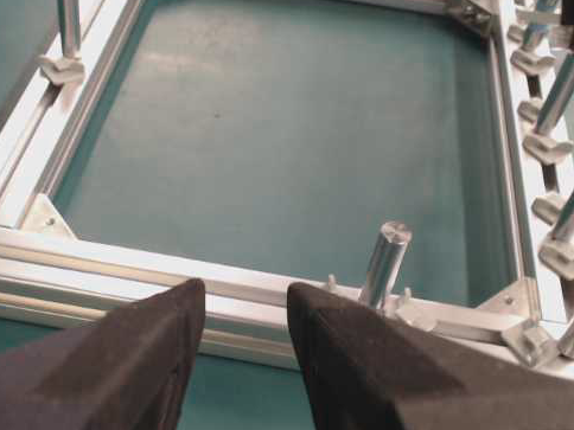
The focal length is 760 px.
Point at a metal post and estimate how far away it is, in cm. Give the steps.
Position in the image: (395, 235)
Edge pixels: (370, 260), (398, 269)
Span in the image = sqrt((398 - 370)^2 + (269 - 260)^2) = 29 px
Physical span ≈ 1.2 cm
Depth = focal length * physical span / span in the image = 760 * 1.2 / 29 = 31.4 cm
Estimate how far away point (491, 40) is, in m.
0.521
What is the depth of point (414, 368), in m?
0.089
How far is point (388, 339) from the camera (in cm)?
10.3
